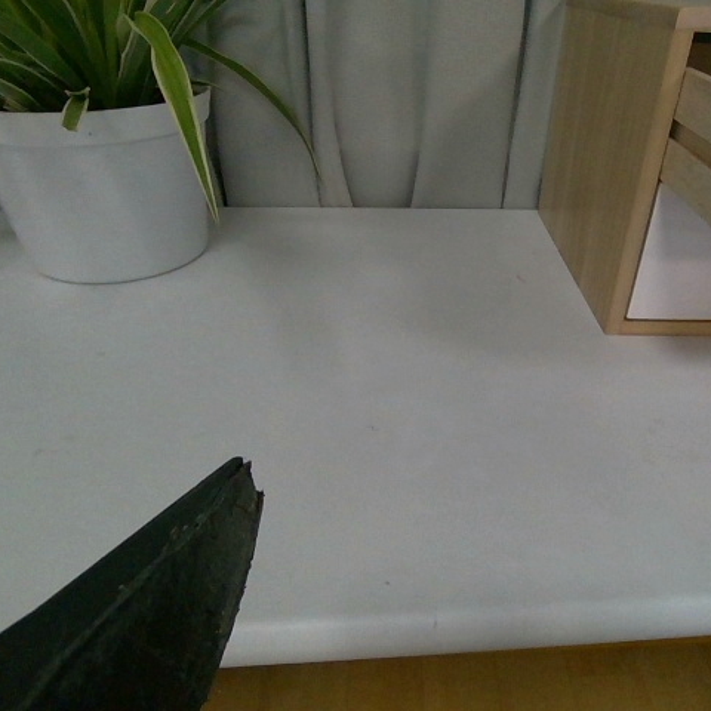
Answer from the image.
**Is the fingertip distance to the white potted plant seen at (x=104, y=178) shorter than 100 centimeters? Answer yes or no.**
Yes.

